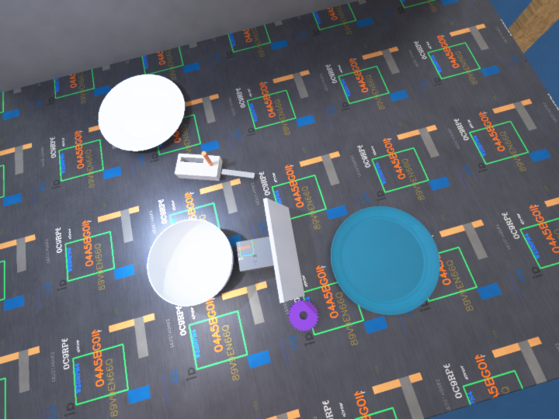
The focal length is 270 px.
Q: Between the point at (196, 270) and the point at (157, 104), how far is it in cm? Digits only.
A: 34.4
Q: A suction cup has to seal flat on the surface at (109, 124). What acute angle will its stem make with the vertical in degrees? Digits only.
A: 25
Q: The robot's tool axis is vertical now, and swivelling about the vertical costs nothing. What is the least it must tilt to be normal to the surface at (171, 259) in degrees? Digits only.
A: 40
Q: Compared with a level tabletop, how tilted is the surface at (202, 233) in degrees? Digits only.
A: 45
